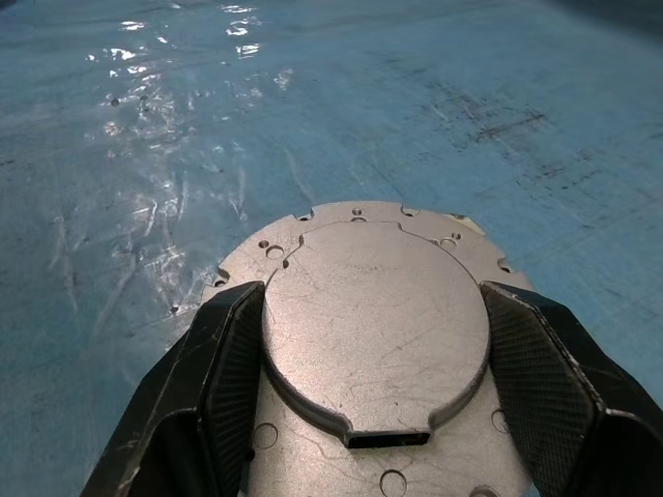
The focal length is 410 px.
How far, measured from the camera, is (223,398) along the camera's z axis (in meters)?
0.070

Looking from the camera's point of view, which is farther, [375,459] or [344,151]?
[344,151]

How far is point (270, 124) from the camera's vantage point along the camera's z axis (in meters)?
0.236

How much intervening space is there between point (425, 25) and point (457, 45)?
4.6 centimetres

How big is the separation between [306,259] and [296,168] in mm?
112

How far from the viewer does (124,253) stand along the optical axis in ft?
0.553

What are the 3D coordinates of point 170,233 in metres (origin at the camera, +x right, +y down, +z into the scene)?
(-0.067, -0.008, 0.176)

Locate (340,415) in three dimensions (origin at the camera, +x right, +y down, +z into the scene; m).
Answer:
(0.003, 0.032, 0.079)

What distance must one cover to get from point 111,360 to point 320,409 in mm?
91

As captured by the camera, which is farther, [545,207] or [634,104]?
[634,104]

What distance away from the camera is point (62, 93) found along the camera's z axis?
0.261 m

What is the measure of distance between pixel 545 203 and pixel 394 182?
0.070 meters

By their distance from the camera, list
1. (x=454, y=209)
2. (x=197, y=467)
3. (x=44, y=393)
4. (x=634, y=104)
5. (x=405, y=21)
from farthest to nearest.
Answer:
(x=405, y=21)
(x=634, y=104)
(x=454, y=209)
(x=44, y=393)
(x=197, y=467)

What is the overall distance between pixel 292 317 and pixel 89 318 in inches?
3.73

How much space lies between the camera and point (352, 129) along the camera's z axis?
232mm

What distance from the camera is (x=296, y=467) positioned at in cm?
7.9

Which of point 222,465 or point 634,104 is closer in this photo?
point 222,465

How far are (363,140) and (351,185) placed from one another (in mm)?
40

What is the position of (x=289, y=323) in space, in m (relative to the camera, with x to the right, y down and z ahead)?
(-0.008, 0.017, 0.094)

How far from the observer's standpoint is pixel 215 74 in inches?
11.04

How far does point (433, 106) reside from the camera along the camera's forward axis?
250 mm

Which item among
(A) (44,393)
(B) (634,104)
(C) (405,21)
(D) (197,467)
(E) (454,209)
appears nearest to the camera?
(D) (197,467)

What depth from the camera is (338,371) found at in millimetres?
85
